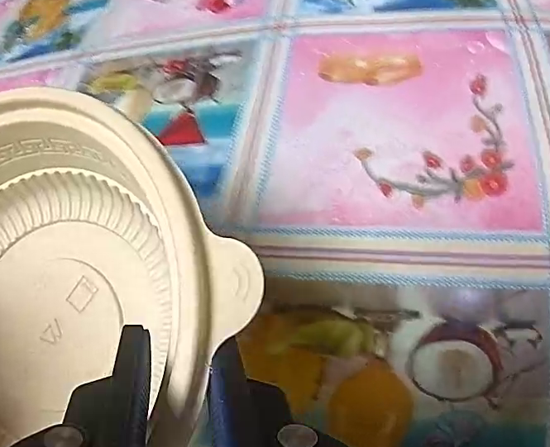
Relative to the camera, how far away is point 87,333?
16.1cm

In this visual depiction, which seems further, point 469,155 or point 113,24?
point 113,24

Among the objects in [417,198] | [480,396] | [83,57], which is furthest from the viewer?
[83,57]

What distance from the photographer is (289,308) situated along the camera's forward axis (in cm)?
19.6

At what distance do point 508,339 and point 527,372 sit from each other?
1.4 cm

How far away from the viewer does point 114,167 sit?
0.501ft

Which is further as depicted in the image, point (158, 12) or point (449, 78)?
point (158, 12)

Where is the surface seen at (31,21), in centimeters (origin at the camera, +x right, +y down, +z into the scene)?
(-21.8, -18.9, 40.4)

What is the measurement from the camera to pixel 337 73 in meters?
0.261

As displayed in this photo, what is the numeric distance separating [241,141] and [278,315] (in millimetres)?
95

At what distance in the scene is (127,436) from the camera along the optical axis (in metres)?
0.080

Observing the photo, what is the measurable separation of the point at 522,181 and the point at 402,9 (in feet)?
0.450

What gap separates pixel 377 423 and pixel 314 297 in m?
0.055

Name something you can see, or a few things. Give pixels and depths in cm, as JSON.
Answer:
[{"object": "pink-and-blue pictorial tablecloth", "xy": [408, 137], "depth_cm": 22.8}]

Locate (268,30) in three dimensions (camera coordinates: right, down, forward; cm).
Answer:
(-0.1, -11.7, 29.6)

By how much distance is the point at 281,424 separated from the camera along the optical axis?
0.288 feet

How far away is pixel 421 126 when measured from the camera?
0.230m

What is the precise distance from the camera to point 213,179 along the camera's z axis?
0.241m
